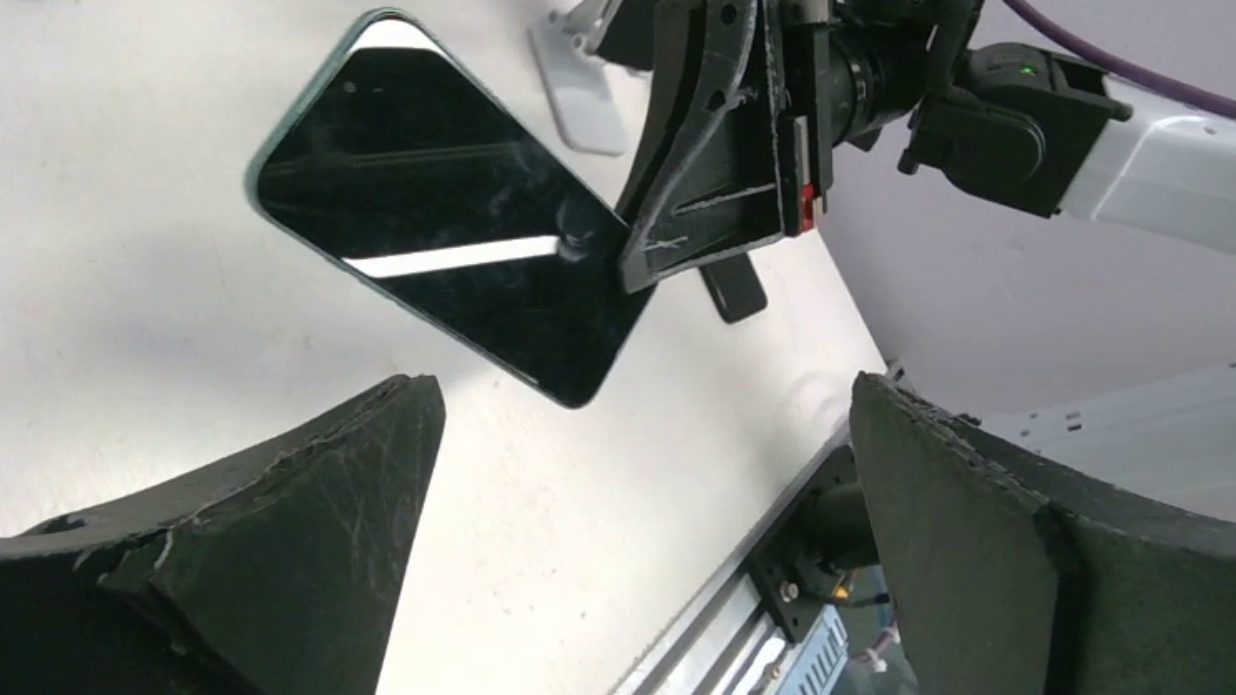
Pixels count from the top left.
Operator: Give the depth of the phone @ column 402, row 175 relative to the camera. (in millimetres)
Robot: 212
Operator: What's the minimum gripper opening that fits around the phone @ column 402, row 175? (in millimetres)
Robot: 69
